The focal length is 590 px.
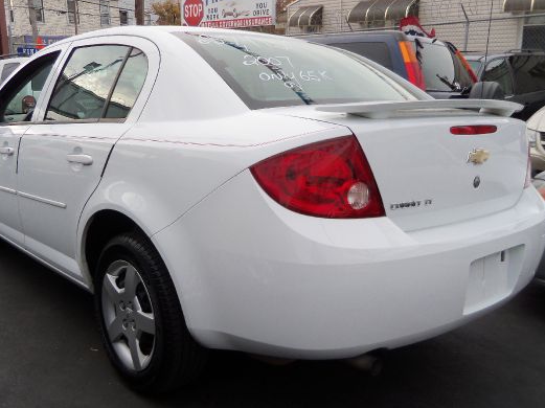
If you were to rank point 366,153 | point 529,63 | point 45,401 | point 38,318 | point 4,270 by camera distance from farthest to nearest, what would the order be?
point 529,63 > point 4,270 > point 38,318 > point 45,401 > point 366,153

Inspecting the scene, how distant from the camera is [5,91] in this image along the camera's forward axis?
384cm

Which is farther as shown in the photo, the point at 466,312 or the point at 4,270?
the point at 4,270

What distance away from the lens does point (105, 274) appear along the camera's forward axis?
2709mm

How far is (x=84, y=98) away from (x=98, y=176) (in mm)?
634

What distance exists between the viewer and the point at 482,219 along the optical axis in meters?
2.38

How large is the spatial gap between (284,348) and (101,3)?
1763 inches

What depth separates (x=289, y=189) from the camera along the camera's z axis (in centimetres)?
198

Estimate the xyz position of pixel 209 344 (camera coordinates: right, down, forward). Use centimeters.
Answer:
(-24, 54, 223)

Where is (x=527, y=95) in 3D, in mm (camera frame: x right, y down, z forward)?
(4034, -1712, 9435)

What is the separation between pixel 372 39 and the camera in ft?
22.1

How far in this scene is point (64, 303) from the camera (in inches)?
144

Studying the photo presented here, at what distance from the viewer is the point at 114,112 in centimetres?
278

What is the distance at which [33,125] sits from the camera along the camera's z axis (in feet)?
10.9

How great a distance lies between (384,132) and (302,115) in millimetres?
320

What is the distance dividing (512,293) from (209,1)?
2178cm

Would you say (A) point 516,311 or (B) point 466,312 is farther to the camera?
(A) point 516,311

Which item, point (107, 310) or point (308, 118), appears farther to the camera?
point (107, 310)

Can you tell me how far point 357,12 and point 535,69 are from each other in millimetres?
11888

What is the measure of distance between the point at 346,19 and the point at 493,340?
19.9 metres

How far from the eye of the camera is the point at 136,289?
2.53 m

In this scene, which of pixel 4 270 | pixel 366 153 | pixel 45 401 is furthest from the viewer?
pixel 4 270

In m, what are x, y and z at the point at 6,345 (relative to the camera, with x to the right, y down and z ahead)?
(-1.42, 0.76, 3.08)
